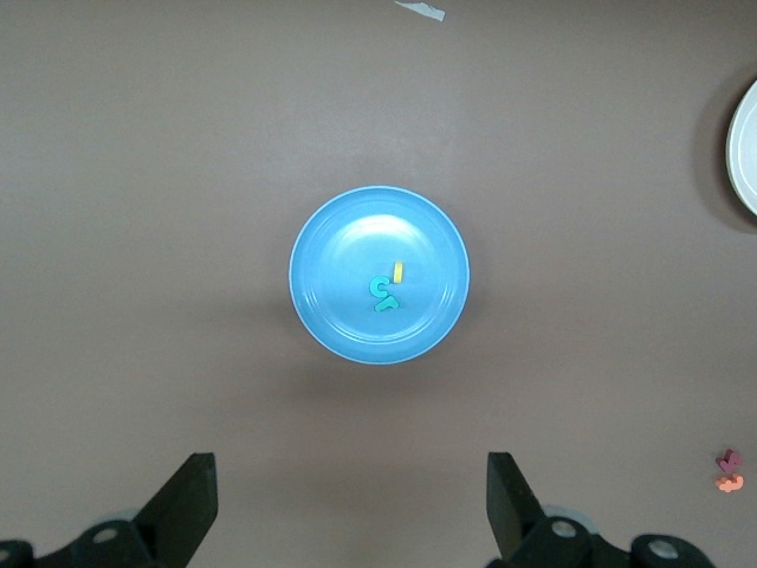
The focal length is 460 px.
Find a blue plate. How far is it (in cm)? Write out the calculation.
Pixel: (343, 314)
Endpoints: (315, 211), (442, 339)
Size in the image = √((442 − 315)² + (339 − 211)²) = 180 px
Actual size ≈ 19.9 cm
Distance = focal length × actual size ÷ size in the image = 460 × 19.9 ÷ 180 = 50.9 cm
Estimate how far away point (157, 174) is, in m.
0.50
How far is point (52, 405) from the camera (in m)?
0.54
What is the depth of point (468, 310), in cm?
53.4
